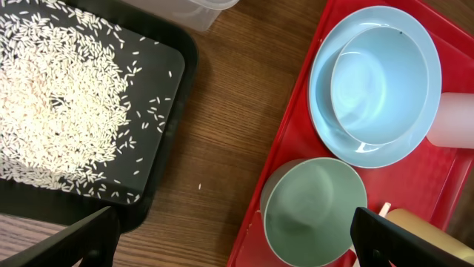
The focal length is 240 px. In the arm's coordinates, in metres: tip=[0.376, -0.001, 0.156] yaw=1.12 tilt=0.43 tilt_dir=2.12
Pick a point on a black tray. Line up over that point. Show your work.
Black tray: pixel (52, 206)
Where the gripper would land: (198, 151)
Gap right in the image ≈ -0.131 m
Gap up in the image ≈ -0.042 m
Image right, in the arm's axes = (cos(yaw), sin(yaw)) = (cos(1.12), sin(1.12)) = (0.436, 0.900)
Image up, in the arm's axes = (-sin(yaw), cos(yaw)) = (-0.900, 0.436)
Move = gap right × image right + gap up × image up = -0.131 × (0.436, 0.900) + (-0.042) × (-0.900, 0.436) = (-0.019, -0.136) m
Target = tip + move = (0.376, -0.001) + (-0.019, -0.136) = (0.357, -0.137) m
Length of the move = √((-0.019)² + (-0.136)²) = 0.137 m
Lined up before moving (within 0.02 m)? 0.137 ≥ 0.02, so no
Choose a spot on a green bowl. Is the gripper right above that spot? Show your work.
Green bowl: pixel (313, 193)
Where the gripper would land: (198, 151)
Gap right in the image ≈ 0.137 m
Gap up in the image ≈ -0.057 m
Image right, in the arm's axes = (cos(yaw), sin(yaw)) = (cos(1.12), sin(1.12)) = (0.436, 0.900)
Image up, in the arm's axes = (-sin(yaw), cos(yaw)) = (-0.900, 0.436)
Move = gap right × image right + gap up × image up = 0.137 × (0.436, 0.900) + (-0.057) × (-0.900, 0.436) = (0.111, 0.098) m
Target = tip + move = (0.376, -0.001) + (0.111, 0.098) = (0.487, 0.097) m
Length of the move = √(0.111² + 0.098²) = 0.148 m
Lined up (within 0.02 m)? 0.148 ≥ 0.02, so no
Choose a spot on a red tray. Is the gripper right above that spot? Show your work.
Red tray: pixel (418, 184)
Where the gripper would land: (198, 151)
Gap right in the image ≈ 0.307 m
Gap up in the image ≈ -0.059 m
Image right, in the arm's axes = (cos(yaw), sin(yaw)) = (cos(1.12), sin(1.12)) = (0.436, 0.900)
Image up, in the arm's axes = (-sin(yaw), cos(yaw)) = (-0.900, 0.436)
Move = gap right × image right + gap up × image up = 0.307 × (0.436, 0.900) + (-0.059) × (-0.900, 0.436) = (0.187, 0.251) m
Target = tip + move = (0.376, -0.001) + (0.187, 0.251) = (0.563, 0.250) m
Length of the move = √(0.187² + 0.251²) = 0.313 m
Lined up (within 0.02 m)? 0.313 ≥ 0.02, so no
